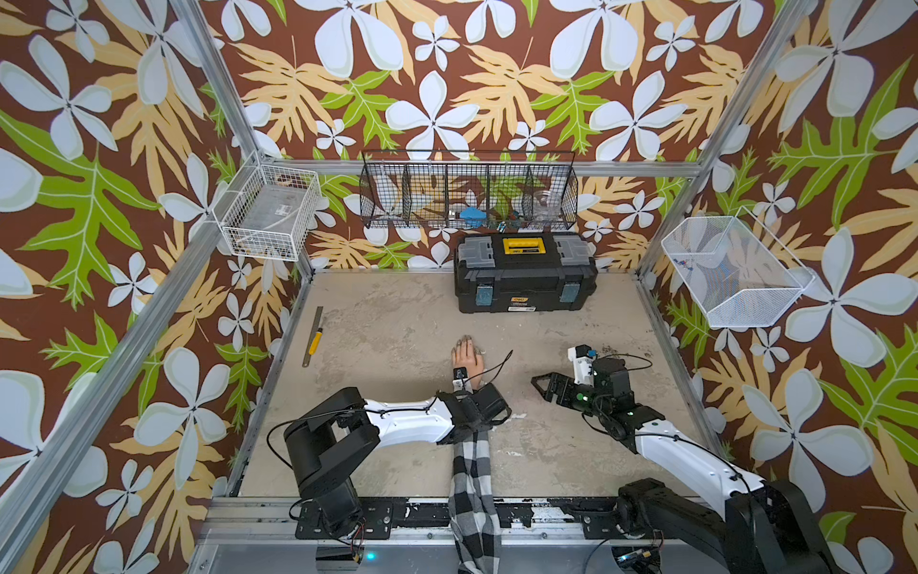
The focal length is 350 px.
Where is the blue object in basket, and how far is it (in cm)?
(471, 215), 96.2 cm
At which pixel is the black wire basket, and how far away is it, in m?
(500, 190), 0.995 m
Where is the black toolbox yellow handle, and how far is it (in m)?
(530, 271), 0.990 m
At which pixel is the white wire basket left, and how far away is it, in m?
(267, 212), 0.868 m
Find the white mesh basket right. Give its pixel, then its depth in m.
(740, 274), 0.831 m
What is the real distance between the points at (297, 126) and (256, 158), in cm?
13.5
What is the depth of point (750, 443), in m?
0.81
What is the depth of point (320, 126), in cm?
87.9
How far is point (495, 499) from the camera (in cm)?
78.7
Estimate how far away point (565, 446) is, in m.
0.86
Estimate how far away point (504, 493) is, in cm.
79.8
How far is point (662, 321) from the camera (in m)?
1.16
